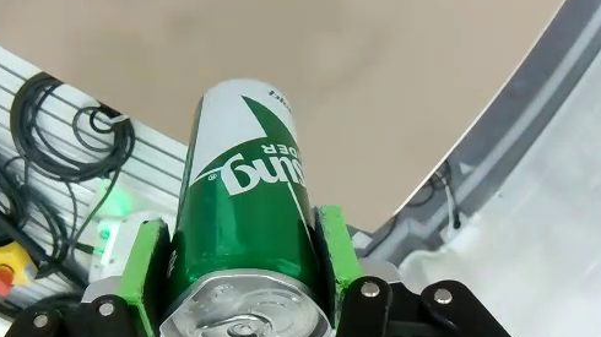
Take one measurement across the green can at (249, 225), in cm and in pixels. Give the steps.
True size ≈ 4.2 cm
Edges: (177, 216), (309, 233)
Apparent size = √((309 − 177)² + (233 − 216)²) = 133 px
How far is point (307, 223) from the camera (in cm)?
13.7
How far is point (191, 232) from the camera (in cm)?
12.6
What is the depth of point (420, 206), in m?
1.64
